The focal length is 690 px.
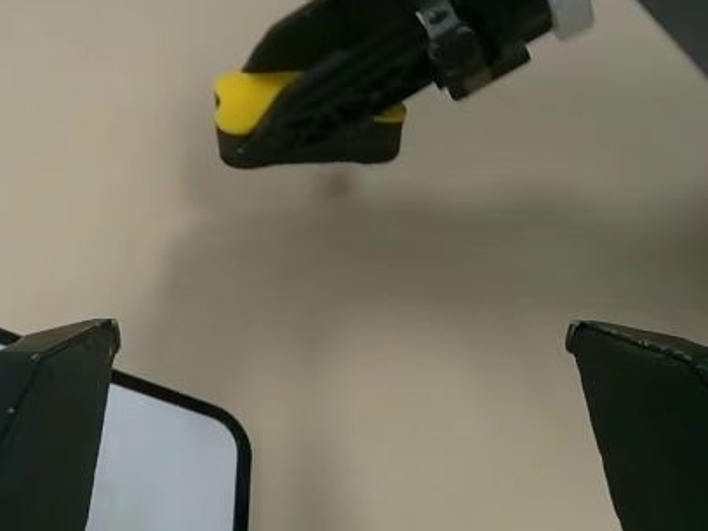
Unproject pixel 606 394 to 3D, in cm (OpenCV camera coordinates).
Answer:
(3.5, 1.8, 9.8)

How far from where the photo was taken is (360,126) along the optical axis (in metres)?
0.242

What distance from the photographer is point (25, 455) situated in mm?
66

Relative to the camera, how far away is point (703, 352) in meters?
0.083

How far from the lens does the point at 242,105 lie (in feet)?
0.807

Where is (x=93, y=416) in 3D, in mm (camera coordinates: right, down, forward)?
(-35, 21, 90)

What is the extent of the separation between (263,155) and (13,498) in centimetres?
19.2

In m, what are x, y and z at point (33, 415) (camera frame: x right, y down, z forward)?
(-0.033, 0.016, 0.068)

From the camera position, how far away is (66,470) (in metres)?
0.077

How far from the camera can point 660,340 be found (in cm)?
9.0

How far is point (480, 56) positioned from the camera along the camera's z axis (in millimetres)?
214

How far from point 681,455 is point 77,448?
0.071m

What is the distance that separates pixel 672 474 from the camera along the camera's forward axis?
0.081m

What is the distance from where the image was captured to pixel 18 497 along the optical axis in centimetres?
6.4
